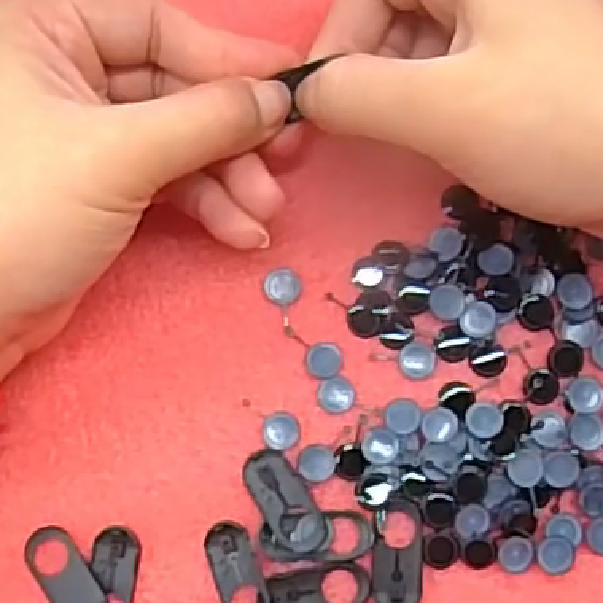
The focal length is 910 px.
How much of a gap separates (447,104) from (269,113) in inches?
2.27

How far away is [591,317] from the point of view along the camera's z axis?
0.266 metres

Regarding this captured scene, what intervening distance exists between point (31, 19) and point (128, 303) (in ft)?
0.283

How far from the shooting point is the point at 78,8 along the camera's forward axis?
0.762 feet

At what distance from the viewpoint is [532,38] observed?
0.207 metres

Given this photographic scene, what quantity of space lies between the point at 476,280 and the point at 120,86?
117mm

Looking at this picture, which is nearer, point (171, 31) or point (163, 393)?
point (171, 31)

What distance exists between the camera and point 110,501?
0.265 metres

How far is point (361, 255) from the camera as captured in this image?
27.5 cm

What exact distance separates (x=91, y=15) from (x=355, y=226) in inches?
3.81

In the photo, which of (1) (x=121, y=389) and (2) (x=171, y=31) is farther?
(1) (x=121, y=389)

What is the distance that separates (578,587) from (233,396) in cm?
11.4

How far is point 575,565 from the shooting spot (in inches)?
10.15

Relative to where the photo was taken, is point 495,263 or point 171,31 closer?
point 171,31

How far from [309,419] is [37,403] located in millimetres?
80

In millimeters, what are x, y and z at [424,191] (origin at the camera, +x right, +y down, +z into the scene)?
(38, -34, 276)

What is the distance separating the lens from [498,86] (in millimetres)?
205

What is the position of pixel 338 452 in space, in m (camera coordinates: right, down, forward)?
(0.011, 0.044, 0.264)

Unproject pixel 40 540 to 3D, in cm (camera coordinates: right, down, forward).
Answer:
(-7.4, 6.8, 26.2)

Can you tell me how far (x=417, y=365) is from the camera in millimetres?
267

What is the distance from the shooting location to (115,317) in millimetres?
274
